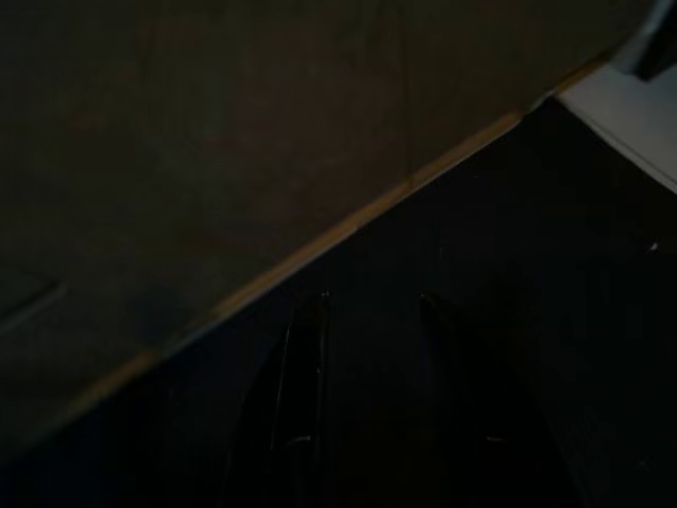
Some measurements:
<question>Say whether the spot at column 445, row 151 is located less than 100 cm from the camera that shot this.</question>
<answer>yes</answer>
<question>The spot at column 618, row 151 from the spot at column 445, row 151, distance? Round it.</question>
<answer>about 32 cm</answer>
<question>how far between the spot at column 370, row 200 and the spot at column 426, row 266
Round it.</question>
<answer>about 16 cm</answer>
<question>Which has the larger distance to the camera, the spot at column 463, row 153 or the spot at column 402, row 20?</question>
<answer>the spot at column 463, row 153</answer>
<question>what depth is the spot at column 618, row 151 at
Round it.</question>
<answer>about 79 cm</answer>
<question>What's the depth of the spot at column 395, row 166 in this frame? Round it.</question>
<answer>about 74 cm</answer>
<question>The spot at column 426, row 266 is how far from the camera? Round it.</question>
<answer>about 73 cm</answer>
<question>How much distance separates the camera from the spot at column 370, row 200? Round it.</question>
<answer>about 79 cm</answer>
